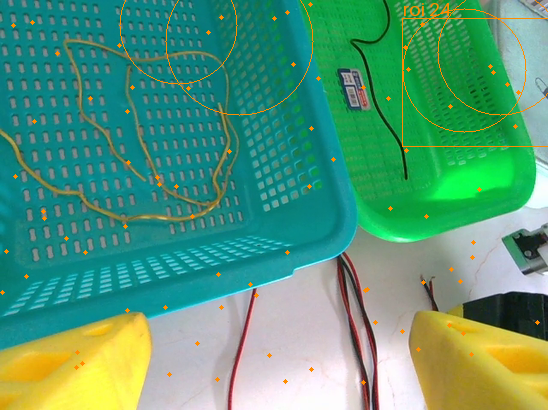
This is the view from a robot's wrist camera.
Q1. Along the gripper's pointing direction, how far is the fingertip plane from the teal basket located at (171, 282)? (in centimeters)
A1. About 7.9 cm, forward only.

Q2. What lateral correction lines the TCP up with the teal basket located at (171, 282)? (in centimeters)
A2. For the teal basket located at (171, 282): 5.9 cm left.

